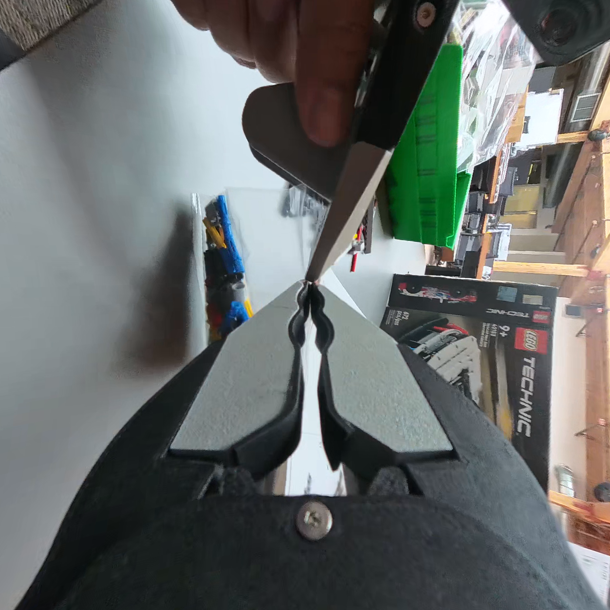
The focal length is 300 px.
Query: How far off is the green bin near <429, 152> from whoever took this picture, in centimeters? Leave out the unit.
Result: 39.9
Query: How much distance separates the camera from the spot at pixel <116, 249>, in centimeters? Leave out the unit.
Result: 14.9
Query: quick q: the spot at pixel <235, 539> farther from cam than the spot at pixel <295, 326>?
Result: no
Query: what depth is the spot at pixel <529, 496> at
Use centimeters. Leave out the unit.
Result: 5.5
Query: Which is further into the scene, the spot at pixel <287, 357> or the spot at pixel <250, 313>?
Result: spot at pixel <250, 313>
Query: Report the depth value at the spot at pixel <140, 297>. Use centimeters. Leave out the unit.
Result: 16.1
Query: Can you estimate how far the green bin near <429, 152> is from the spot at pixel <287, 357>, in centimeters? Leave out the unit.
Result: 41.4
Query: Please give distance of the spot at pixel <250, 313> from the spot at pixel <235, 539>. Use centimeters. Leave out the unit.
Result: 12.4
